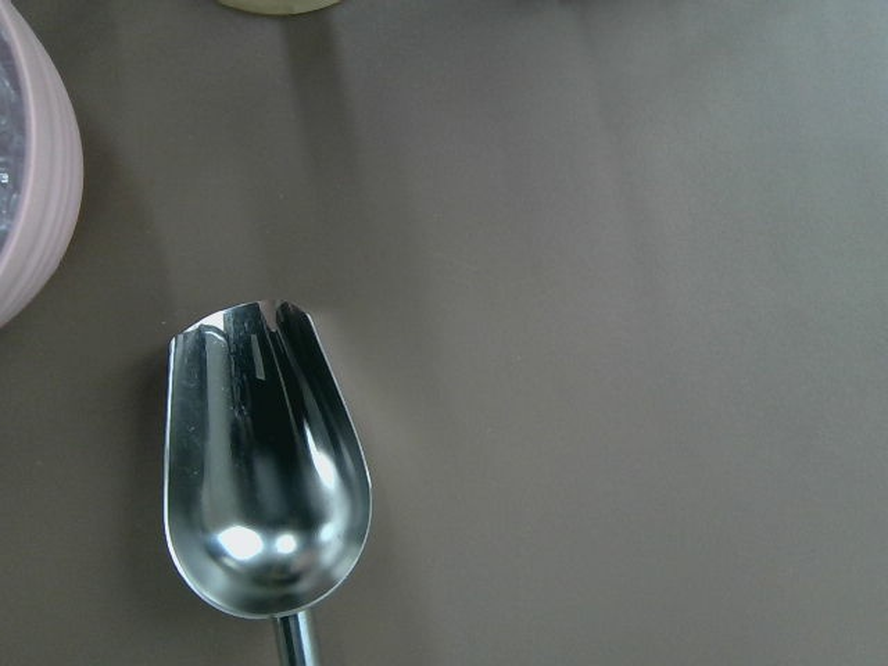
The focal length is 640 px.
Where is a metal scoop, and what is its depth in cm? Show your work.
Pixel: (262, 458)
Edges: (267, 303), (267, 618)
Span in pixels = 618 − 303 = 315 px
True span ≈ 14.9 cm
Depth = focal length × true span / span in pixels = 640 × 14.9 / 315 = 30.3 cm
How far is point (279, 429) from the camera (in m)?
0.317
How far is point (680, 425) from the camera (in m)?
0.335
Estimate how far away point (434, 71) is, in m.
0.329
